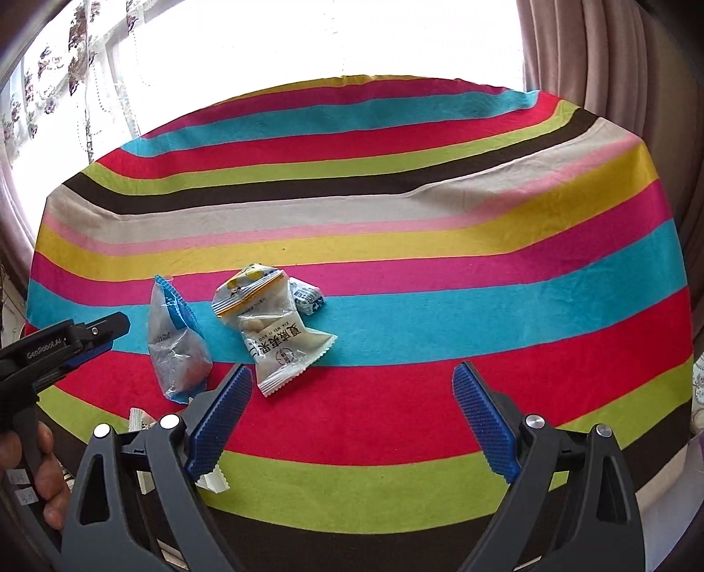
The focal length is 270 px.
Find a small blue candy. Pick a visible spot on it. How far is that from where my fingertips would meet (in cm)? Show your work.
Where the fingertips would meet: pixel (355, 367), depth ≈ 12.9 cm
Small blue candy: pixel (307, 298), depth ≈ 20.6 cm
Forward = object depth - fingertip depth = 20.6 - 12.9 = 7.7 cm
Right of the fingertips ≈ -3.6 cm
Down from the fingertips ≈ -3.2 cm
Distance = √(forward² + right² + down²) = √(7.7² + (-3.6)² + (-3.2)²) = 9.1 cm
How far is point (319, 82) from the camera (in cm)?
38.7
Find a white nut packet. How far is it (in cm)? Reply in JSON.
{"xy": [277, 348], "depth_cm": 18.5}
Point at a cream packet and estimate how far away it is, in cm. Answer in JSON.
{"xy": [211, 480], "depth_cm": 11.3}
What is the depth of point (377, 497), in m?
0.120
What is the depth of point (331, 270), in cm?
25.0
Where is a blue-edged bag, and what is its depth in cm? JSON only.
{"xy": [176, 348], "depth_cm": 14.4}
